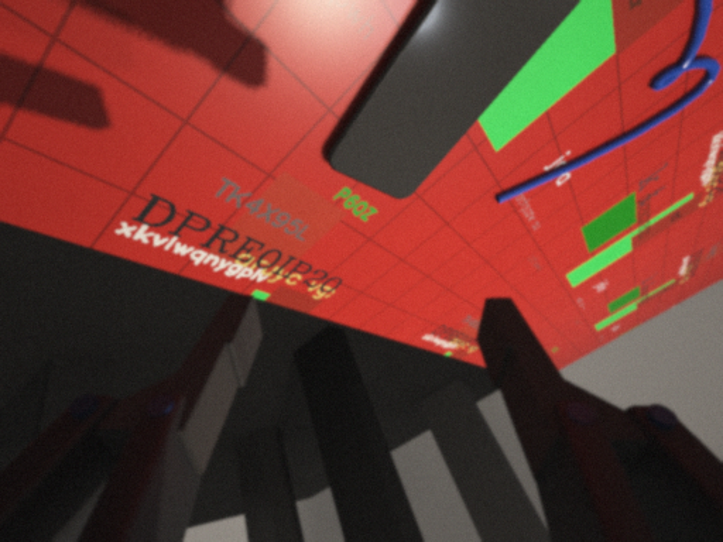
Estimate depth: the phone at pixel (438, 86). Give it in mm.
The phone at pixel (438, 86) appears at a camera distance of 183 mm.
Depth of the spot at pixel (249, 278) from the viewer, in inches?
Measured from the camera, the spot at pixel (249, 278) is 10.0 in away.
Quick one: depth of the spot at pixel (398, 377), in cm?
The spot at pixel (398, 377) has a depth from the camera of 263.8 cm.
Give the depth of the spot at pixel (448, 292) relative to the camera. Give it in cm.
Along the camera's viewing axis, the spot at pixel (448, 292) is 38.0 cm out.
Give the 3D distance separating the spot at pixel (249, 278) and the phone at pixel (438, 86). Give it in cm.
The Euclidean distance from the spot at pixel (249, 278) to the phone at pixel (438, 86) measures 17.1 cm.
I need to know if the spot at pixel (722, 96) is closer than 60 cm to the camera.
yes
